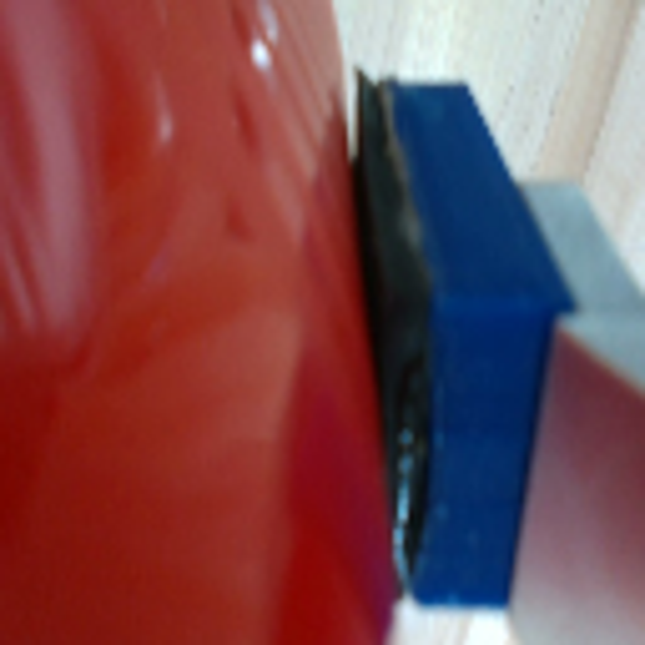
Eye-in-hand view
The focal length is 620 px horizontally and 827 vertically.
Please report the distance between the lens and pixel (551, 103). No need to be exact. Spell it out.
thirty-eight centimetres
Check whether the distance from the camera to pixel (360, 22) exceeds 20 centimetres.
yes
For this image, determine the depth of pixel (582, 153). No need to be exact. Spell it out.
thirty-nine centimetres
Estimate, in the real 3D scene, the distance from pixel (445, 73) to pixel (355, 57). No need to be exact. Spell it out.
five centimetres
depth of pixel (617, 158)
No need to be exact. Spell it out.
thirty-nine centimetres
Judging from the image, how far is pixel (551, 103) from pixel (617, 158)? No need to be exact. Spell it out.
five centimetres
